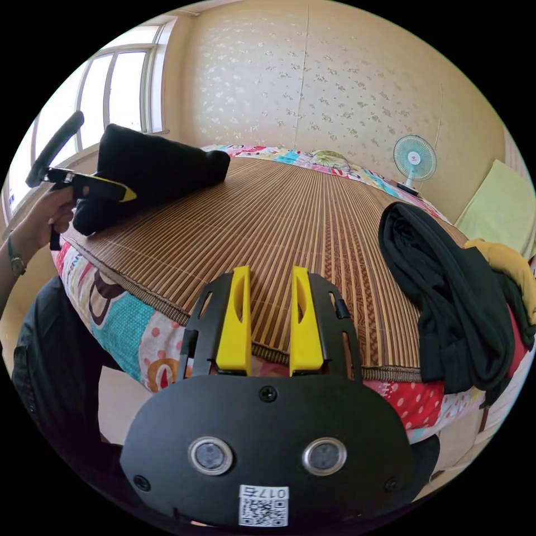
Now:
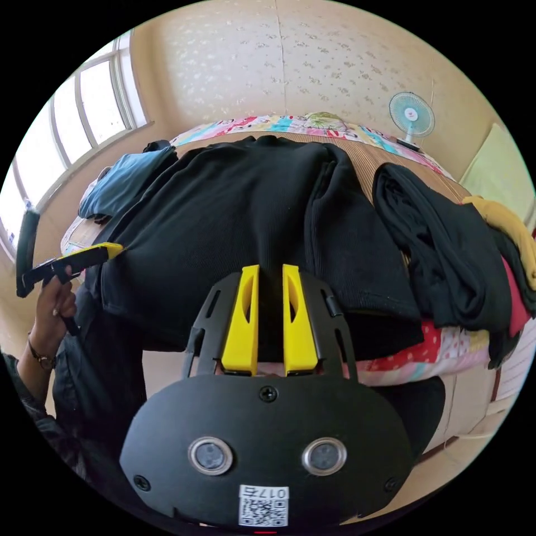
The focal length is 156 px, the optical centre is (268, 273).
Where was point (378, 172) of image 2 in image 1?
[387, 212]
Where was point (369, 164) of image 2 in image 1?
[373, 204]
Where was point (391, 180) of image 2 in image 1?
[400, 220]
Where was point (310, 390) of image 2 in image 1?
on the gripper
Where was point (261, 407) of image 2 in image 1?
on the gripper
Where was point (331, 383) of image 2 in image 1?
on the gripper
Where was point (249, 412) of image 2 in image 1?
on the gripper
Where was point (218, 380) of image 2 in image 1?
on the gripper
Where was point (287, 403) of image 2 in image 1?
on the gripper
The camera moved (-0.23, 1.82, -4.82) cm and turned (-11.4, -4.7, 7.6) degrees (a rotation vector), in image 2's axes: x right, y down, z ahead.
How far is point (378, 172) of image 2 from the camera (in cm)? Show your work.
Same point in image 1: (387, 212)
Lens distortion: too large to triangulate
Estimated depth ≈ 24.2 cm
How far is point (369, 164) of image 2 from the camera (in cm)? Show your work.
Same point in image 1: (373, 204)
Lens distortion: too large to triangulate
Estimated depth ≈ 39.3 cm
